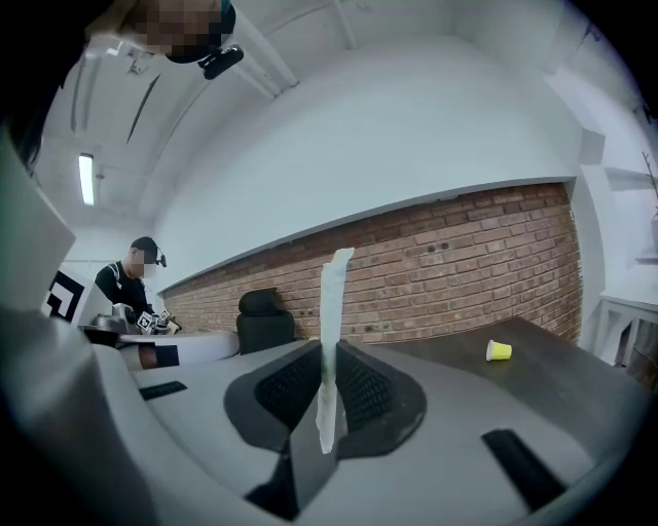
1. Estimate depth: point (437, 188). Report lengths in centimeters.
51.8 centimeters
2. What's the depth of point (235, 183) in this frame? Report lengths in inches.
37.8 inches
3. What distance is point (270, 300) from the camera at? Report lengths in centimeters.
81.1 centimeters
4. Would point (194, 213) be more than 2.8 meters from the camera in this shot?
no
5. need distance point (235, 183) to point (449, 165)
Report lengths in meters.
1.296 meters
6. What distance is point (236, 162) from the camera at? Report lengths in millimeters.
974 millimeters
